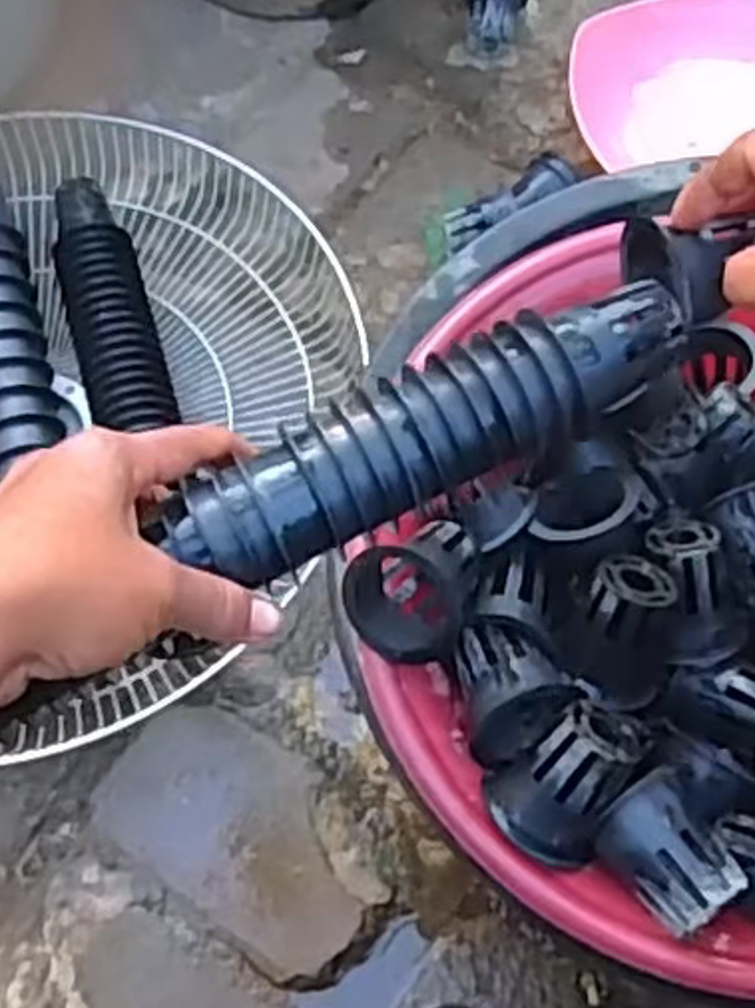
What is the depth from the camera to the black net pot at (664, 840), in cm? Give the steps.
Edges: (623, 791), (713, 920)
Real size across the view ≈ 6.0 cm
Size in pixels = sqrt((713 - 623)^2 + (920 - 791)^2) = 157 px
Focal length ≈ 1190 px
Depth = focal length * real size / size in pixels = 1190 * 6.0 / 157 = 45.5 cm
